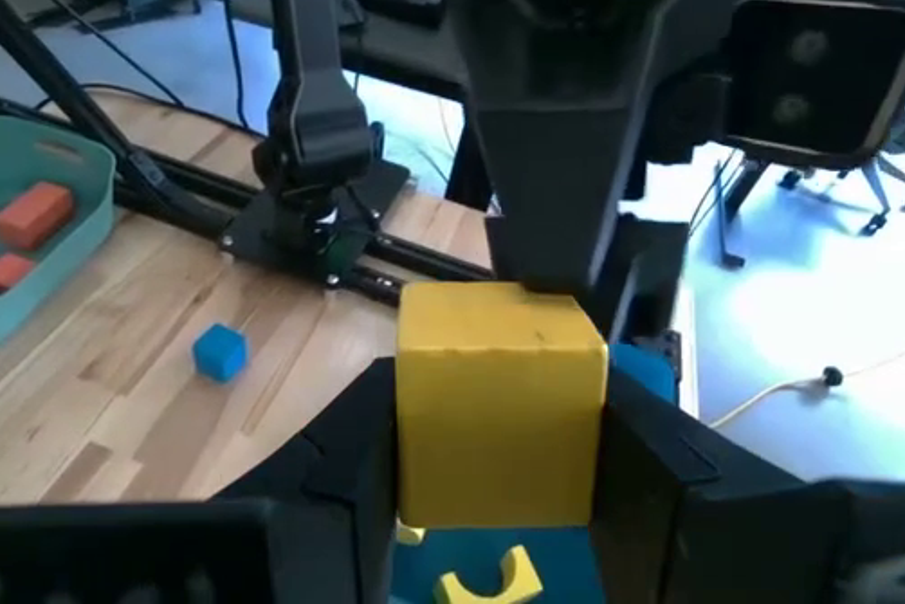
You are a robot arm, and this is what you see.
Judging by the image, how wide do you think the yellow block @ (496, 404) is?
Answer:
Around 1.2 inches.
